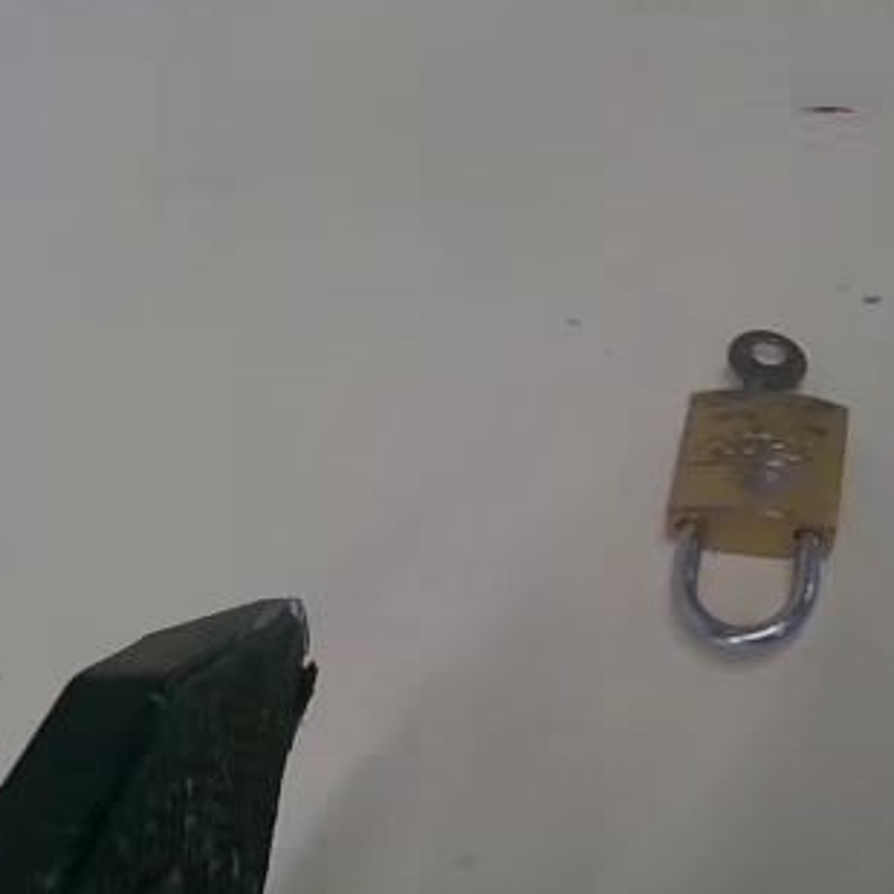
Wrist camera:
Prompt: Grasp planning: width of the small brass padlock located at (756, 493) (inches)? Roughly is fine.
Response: 1 in

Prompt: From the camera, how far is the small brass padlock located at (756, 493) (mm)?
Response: 154 mm

